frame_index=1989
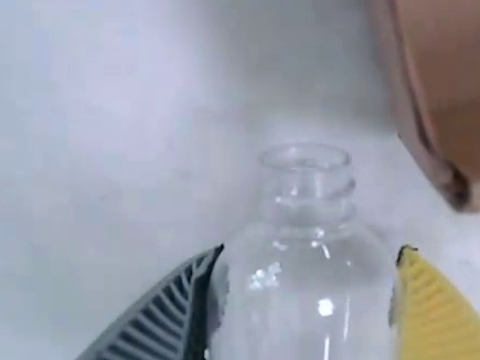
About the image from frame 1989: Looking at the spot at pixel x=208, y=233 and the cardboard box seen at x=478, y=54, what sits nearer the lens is the cardboard box seen at x=478, y=54.
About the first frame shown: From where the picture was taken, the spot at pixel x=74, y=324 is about 14.6 centimeters away.
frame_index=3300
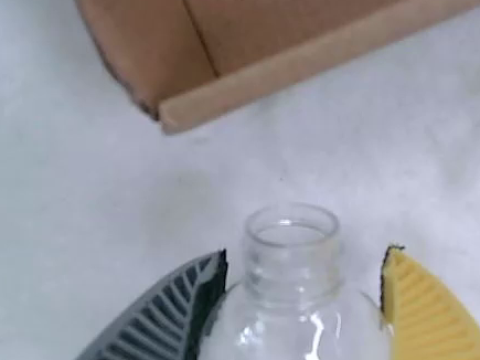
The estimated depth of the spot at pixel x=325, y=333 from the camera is 9.6 centimeters.
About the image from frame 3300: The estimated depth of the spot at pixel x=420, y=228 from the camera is 12.9 centimeters.
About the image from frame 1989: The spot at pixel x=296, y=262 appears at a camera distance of 12.9 centimeters.
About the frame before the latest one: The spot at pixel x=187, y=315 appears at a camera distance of 11.8 centimeters.
